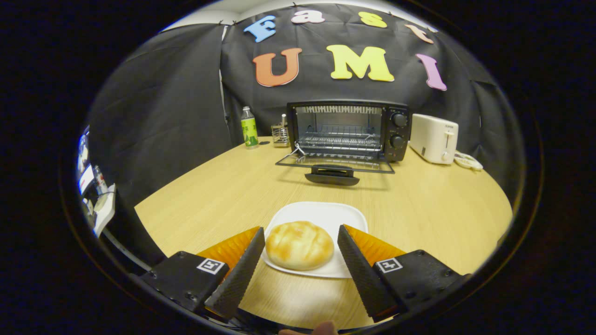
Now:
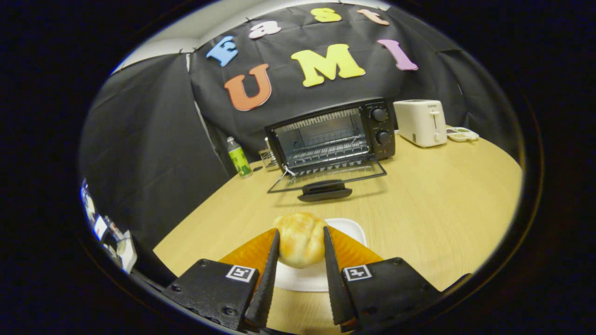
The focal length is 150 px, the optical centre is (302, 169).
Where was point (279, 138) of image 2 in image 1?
[297, 116]
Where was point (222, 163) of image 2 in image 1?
[229, 131]
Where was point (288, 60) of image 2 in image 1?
[323, 50]
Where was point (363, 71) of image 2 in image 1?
[392, 78]
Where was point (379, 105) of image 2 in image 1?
[402, 111]
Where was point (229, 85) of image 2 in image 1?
[257, 60]
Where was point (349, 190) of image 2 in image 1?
[356, 180]
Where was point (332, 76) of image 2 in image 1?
[361, 75]
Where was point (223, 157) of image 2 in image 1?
[232, 126]
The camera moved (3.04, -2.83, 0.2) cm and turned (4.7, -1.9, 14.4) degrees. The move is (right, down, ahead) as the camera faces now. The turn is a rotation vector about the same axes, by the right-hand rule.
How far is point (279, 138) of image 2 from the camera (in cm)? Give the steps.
Match in image 1: (297, 116)
Lens distortion: too large to triangulate
Estimated depth ≈ 41.0 cm
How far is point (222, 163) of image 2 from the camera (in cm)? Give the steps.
Match in image 1: (229, 131)
Lens distortion: too large to triangulate
Estimated depth ≈ 89.4 cm
